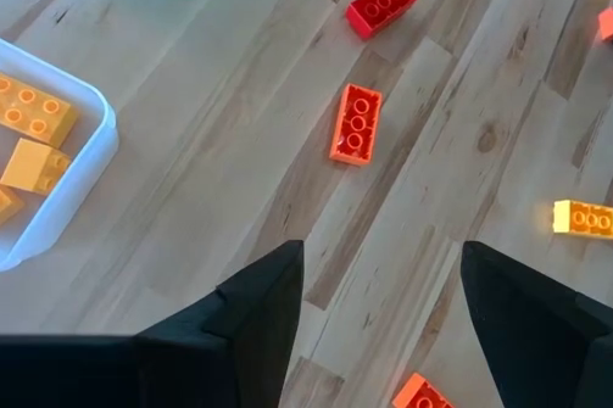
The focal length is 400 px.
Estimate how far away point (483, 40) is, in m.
0.419
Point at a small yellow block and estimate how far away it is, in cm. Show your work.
Location: (38, 165)
Edges: (27, 190), (46, 147)
Apparent size = sqrt((46 - 27)^2 + (190 - 147)^2) = 47 px
Real size ≈ 3.1 cm
Depth = focal length * real size / apparent size = 400 * 3.1 / 47 = 26.4 cm
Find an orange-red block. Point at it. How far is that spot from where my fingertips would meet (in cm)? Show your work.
Where the fingertips would meet: at (389, 261), depth ≈ 11.0 cm
Orange-red block: at (355, 128), depth ≈ 35.0 cm
Ahead = object depth - fingertip depth = 35.0 - 11.0 = 24.0 cm
Right of the fingertips ≈ -0.8 cm
Down from the fingertips ≈ -7.6 cm
Total distance = sqrt(ahead^2 + right^2 + down^2) = sqrt(24.0^2 + (-0.8)^2 + (-7.6)^2) = 25.2 cm
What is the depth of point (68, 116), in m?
0.286
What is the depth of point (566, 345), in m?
0.065
